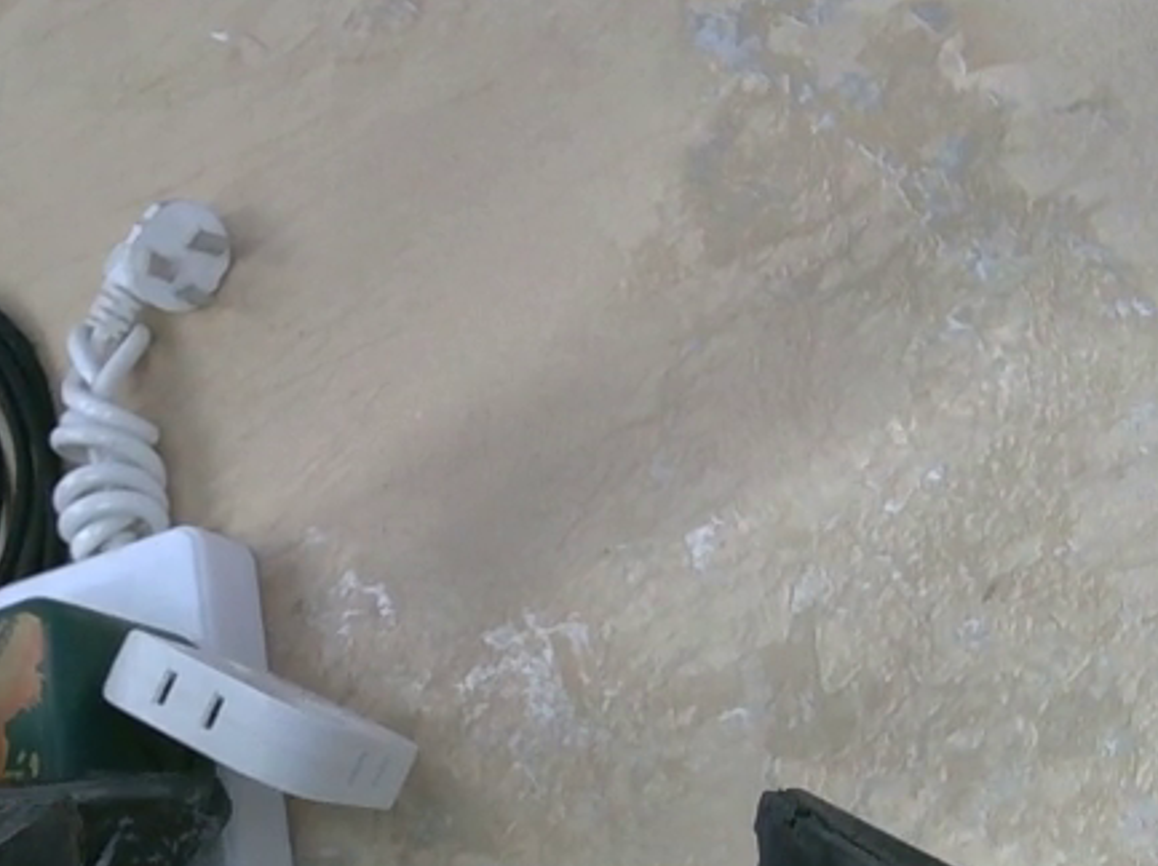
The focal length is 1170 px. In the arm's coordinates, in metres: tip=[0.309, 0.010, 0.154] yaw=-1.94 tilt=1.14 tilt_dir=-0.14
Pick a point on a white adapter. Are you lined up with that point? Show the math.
White adapter: pixel (201, 698)
Going straight down, the gripper lands at: (693, 861)
Gap right in the picture ~ -0.077 m
Gap up in the picture ~ 0.029 m
Picture right, in the arm's axes = (cos(yaw), sin(yaw)) = (cos(-1.94), sin(-1.94)) = (-0.361, -0.933)
Picture up, in the arm's axes = (-sin(yaw), cos(yaw)) = (0.933, -0.361)
Move = gap right * picture right + gap up * picture up = -0.077 * (-0.361, -0.933) + 0.029 * (0.933, -0.361) = (0.055, 0.061) m
New position = tip + move = (0.309, 0.010) + (0.055, 0.061) = (0.364, 0.071) m
Length of the move = sqrt(0.055**2 + 0.061**2) = 0.082 m
Lined up (within 0.02 m)? 0.082 >= 0.02, so no
